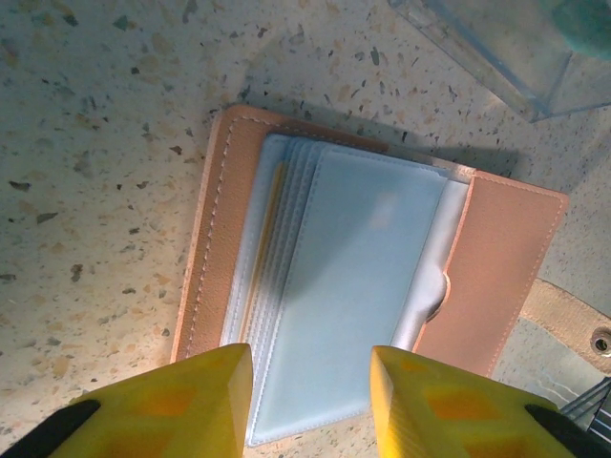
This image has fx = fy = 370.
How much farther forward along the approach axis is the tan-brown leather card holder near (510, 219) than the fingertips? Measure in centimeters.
Around 7 cm.

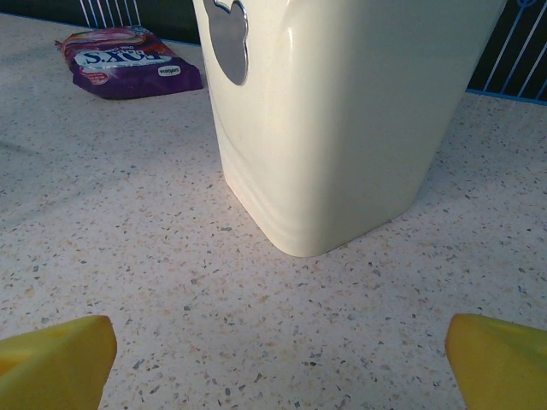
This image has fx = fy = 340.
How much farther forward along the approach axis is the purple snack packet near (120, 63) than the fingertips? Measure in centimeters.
Around 30 cm.

